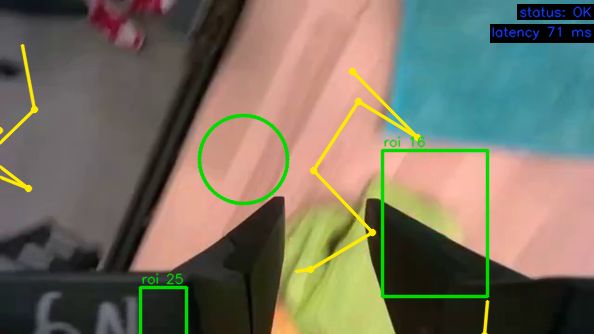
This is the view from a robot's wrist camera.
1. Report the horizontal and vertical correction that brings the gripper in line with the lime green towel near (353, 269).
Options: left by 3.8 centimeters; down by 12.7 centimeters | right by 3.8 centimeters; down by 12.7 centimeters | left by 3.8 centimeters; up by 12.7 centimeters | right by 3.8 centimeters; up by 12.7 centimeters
right by 3.8 centimeters; down by 12.7 centimeters
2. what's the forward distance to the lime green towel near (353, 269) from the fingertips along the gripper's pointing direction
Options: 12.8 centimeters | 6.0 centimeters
12.8 centimeters
